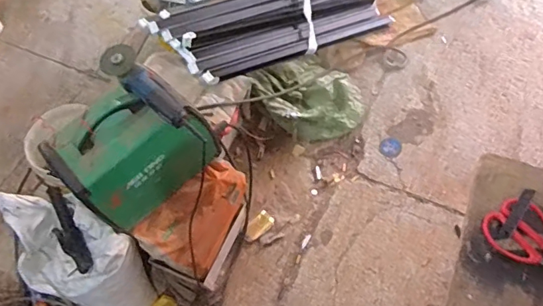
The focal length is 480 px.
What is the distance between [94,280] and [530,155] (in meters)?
1.559

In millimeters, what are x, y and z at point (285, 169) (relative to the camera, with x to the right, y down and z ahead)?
(54, 65, 1848)

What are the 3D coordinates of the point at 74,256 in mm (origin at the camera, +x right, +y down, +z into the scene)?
(-571, 299, 1399)

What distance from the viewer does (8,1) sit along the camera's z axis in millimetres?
2543

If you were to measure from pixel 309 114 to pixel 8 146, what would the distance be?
123.5 centimetres

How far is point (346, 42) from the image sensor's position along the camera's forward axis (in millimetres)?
2073

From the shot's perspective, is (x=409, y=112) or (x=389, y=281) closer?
(x=389, y=281)

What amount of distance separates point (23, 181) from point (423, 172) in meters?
1.574

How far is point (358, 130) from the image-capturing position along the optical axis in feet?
6.204

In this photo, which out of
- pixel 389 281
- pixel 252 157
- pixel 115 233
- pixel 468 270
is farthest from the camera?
pixel 252 157

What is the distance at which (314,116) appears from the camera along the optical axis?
6.175 feet

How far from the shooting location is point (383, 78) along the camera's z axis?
2.059m

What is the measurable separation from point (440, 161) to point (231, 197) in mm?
833

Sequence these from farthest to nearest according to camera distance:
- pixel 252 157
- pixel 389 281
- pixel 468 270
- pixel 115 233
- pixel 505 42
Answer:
1. pixel 505 42
2. pixel 252 157
3. pixel 389 281
4. pixel 115 233
5. pixel 468 270

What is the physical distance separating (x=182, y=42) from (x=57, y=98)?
92.4cm

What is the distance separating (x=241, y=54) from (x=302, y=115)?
0.333 metres

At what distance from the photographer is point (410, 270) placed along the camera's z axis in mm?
1604

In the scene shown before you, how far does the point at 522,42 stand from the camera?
6.923ft

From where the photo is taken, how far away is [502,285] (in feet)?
2.300

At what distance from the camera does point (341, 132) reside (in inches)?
74.52

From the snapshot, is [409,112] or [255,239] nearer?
[255,239]

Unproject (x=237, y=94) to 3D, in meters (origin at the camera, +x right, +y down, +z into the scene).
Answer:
(-0.119, -0.208, 1.701)
